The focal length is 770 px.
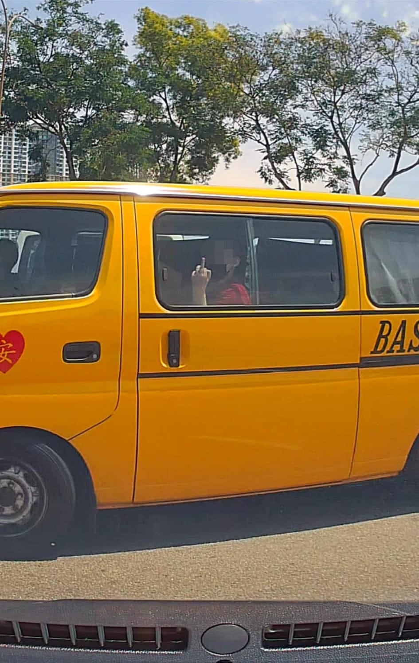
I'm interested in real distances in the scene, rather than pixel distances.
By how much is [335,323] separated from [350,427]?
0.62m

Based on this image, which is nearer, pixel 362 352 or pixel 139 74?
pixel 362 352

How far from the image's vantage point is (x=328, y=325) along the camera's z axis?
434 centimetres

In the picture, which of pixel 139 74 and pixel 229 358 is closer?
pixel 229 358

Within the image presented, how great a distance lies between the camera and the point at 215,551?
416 cm

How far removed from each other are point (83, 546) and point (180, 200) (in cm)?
196

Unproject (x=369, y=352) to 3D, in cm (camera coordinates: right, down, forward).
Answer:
(93, 12, 445)

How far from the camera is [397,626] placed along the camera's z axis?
258cm

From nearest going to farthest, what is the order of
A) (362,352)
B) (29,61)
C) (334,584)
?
1. (334,584)
2. (362,352)
3. (29,61)

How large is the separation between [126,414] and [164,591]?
0.89 metres

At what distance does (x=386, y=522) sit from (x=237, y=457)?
3.79 ft

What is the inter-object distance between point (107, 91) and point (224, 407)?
2137 centimetres

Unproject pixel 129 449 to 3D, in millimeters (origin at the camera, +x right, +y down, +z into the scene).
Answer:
(-418, 613, 4000)

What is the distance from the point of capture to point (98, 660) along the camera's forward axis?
235cm

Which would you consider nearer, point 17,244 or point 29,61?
point 17,244

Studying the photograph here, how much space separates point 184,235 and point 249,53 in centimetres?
2491

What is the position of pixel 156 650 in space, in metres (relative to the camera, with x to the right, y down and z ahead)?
(-0.17, 1.00, 2.40)

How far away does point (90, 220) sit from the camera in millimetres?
4039

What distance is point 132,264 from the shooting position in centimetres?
399

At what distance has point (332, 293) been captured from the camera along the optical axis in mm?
4410

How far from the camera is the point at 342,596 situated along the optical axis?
11.9 feet

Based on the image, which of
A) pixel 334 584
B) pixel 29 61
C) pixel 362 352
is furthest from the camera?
pixel 29 61

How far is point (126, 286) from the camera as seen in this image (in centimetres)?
396
